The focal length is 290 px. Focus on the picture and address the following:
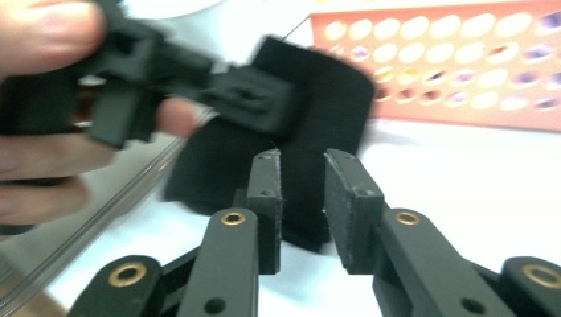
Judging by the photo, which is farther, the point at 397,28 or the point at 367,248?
the point at 397,28

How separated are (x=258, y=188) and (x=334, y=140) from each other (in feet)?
0.202

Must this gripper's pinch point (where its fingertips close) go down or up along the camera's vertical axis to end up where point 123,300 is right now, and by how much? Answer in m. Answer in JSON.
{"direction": "down", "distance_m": 0.018}

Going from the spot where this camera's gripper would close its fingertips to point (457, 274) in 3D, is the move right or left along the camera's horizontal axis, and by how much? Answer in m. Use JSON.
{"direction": "right", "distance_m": 0.021}

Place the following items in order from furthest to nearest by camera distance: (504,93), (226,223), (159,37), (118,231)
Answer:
1. (118,231)
2. (504,93)
3. (159,37)
4. (226,223)

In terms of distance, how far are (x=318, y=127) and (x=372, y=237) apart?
0.070 metres

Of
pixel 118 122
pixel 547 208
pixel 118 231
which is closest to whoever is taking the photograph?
pixel 118 122

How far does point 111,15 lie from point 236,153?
0.068 m

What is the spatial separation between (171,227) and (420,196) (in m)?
0.151

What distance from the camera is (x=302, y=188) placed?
12.8cm

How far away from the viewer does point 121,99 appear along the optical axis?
0.120m

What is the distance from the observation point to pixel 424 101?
0.622 ft

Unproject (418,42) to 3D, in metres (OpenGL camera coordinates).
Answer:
(0.080, 0.066, -0.164)

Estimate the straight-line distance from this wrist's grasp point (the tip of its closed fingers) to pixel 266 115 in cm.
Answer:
3.0

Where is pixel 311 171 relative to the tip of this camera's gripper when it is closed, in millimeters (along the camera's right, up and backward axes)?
(5, 1, -16)

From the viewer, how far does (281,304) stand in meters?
0.135

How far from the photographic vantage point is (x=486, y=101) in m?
0.174

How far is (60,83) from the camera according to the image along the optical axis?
122mm

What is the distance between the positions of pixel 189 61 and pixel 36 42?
0.147 feet

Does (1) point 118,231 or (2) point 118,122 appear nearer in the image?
(2) point 118,122

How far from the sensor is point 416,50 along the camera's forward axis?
16.8cm

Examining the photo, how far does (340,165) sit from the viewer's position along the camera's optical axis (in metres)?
0.084

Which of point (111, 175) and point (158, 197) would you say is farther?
point (111, 175)

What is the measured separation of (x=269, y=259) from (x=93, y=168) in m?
0.109

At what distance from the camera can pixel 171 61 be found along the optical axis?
0.332 ft

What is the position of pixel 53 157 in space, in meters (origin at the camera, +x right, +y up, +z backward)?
(-0.095, 0.000, -0.120)

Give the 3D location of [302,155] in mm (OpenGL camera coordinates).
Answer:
(10, 1, -129)
